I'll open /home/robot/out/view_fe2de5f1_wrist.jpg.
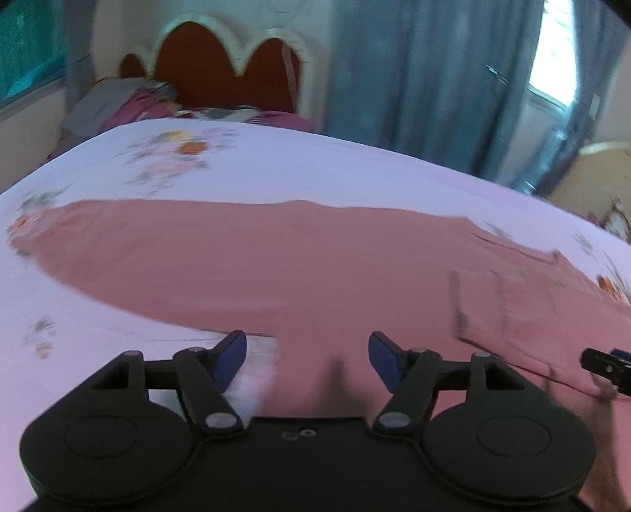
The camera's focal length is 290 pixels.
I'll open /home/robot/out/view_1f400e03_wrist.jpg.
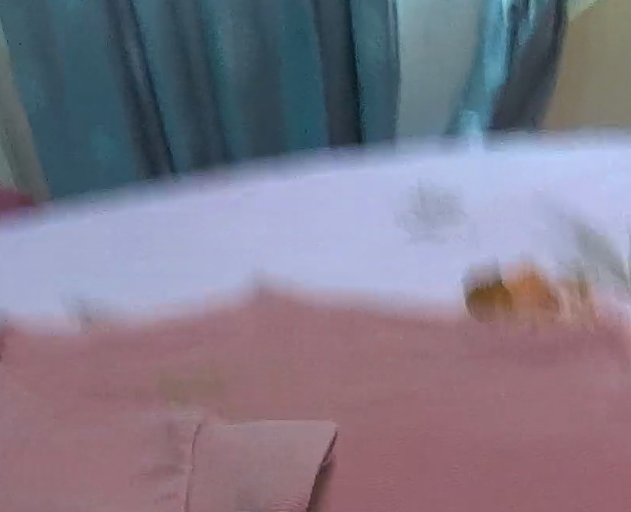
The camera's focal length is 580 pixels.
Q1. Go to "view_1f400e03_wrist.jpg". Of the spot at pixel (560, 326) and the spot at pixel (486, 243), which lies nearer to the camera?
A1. The spot at pixel (560, 326).

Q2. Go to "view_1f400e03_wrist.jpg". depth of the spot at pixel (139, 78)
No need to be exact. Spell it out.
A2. One hundred twenty-one centimetres.

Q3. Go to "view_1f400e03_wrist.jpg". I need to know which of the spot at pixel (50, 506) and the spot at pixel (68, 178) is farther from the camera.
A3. The spot at pixel (68, 178).

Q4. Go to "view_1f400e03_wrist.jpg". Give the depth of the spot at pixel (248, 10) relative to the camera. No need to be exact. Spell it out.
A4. One hundred fifteen centimetres.

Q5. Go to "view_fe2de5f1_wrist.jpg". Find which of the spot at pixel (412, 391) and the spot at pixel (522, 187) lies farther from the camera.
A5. The spot at pixel (522, 187).

